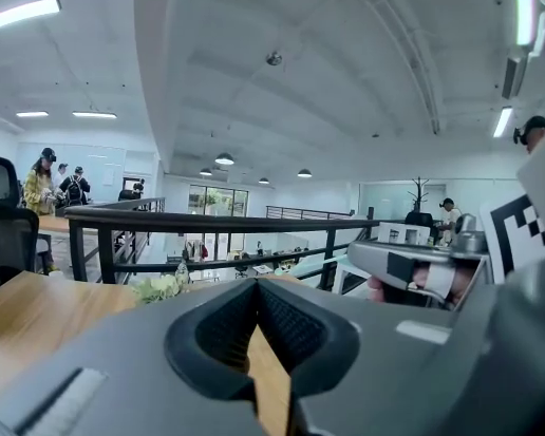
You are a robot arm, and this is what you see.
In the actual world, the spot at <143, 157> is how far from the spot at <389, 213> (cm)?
Approx. 926 cm.
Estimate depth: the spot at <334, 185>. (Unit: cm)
Approx. 674 cm.
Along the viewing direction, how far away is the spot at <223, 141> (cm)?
Approx. 593 cm.
